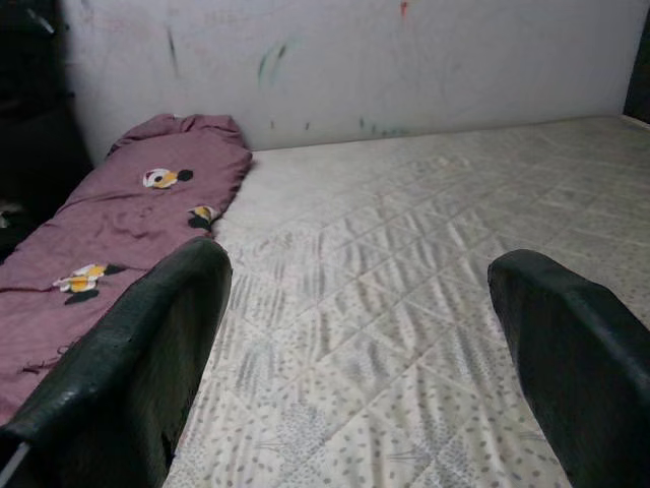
Prompt: Is the point at (546, 262) nearer to the camera than the point at (489, 251), or the other way round? Answer in a sentence.
Response: Comparing the point at (489, 251) with the point at (546, 262), the nearer to the camera is the point at (546, 262).

Prompt: Is the point at (391, 182) nearer to the camera than the point at (327, 455), or the other way round? Answer in a sentence.
Response: Comparing the point at (327, 455) with the point at (391, 182), the nearer to the camera is the point at (327, 455).

Prompt: Measure how far the point at (630, 84) and the point at (399, 56) are from each other. Answer in a sentence.
Response: A straight line from the point at (630, 84) to the point at (399, 56) would be 72.6 cm long.

Prompt: Depth reading at the point at (399, 56)? Answer in a sentence.
Response: The point at (399, 56) is at a depth of 129.8 cm.

Prompt: How far is the point at (546, 262) away from the point at (489, 251)? Answer in a sentence.
Response: Measured in 3D, the distance from the point at (546, 262) to the point at (489, 251) is 72.2 cm.

Prompt: How far away from the viewer does the point at (630, 84) sit? Answer in a sentence.
Response: The photo places the point at (630, 84) at a depth of 129.3 cm.

Prompt: Tell me the distance from the viewpoint to the point at (225, 156). Answer in a sentence.
Response: The camera is separated from the point at (225, 156) by 123.4 cm.

Prompt: Give the 3D distance separating the point at (391, 182) and the point at (327, 455). Answer in a sentence.
Response: The straight-line distance between the point at (391, 182) and the point at (327, 455) is 75.3 cm.

